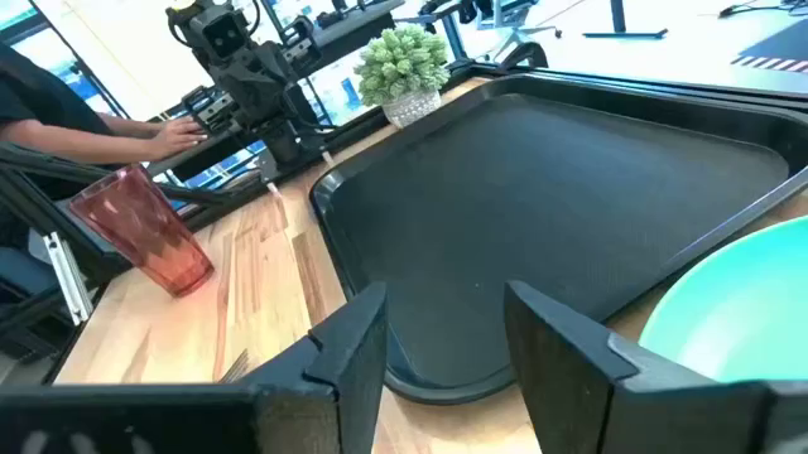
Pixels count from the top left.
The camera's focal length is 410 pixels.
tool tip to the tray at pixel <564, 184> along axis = 27.5 cm
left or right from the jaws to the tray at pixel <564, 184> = Right
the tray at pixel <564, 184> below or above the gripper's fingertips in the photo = Above
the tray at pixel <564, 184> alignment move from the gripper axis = Right by 13.1 cm, down by 4.1 cm
